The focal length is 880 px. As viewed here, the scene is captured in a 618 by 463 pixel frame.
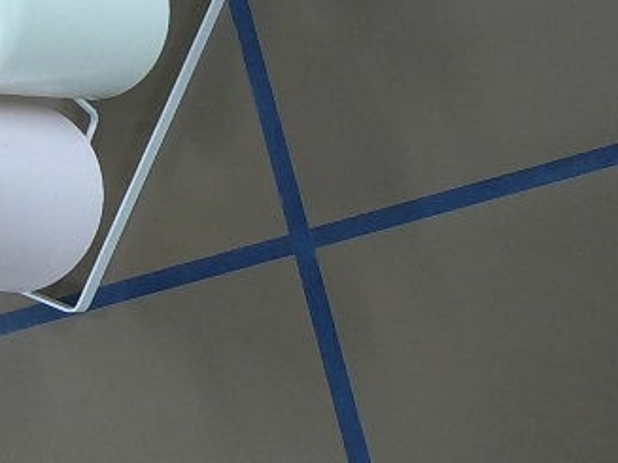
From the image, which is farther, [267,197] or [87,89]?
[267,197]

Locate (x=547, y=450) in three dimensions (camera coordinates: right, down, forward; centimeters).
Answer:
(10.8, 9.9, 40.5)

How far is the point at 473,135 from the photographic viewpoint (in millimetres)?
421

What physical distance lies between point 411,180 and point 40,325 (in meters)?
0.19

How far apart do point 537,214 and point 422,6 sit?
0.382ft

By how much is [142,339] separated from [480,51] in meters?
0.21

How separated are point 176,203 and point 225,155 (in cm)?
3.3

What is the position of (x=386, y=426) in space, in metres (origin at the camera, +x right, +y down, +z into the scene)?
(0.036, 0.089, 0.413)

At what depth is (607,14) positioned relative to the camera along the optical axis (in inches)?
16.51

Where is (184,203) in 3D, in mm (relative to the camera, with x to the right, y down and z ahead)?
(-61, -14, 433)

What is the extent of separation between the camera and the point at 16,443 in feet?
1.41

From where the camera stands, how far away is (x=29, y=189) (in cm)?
30.6

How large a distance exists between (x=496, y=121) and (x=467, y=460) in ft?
0.52

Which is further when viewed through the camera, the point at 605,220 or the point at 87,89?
the point at 605,220

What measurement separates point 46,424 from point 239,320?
105mm

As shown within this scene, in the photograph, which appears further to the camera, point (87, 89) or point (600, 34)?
point (600, 34)

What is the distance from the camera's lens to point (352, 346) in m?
0.42

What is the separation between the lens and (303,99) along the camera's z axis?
1.416 feet

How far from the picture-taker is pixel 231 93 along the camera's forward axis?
43.6cm

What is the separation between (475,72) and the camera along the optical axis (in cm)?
42.3

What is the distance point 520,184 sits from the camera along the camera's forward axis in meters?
0.42
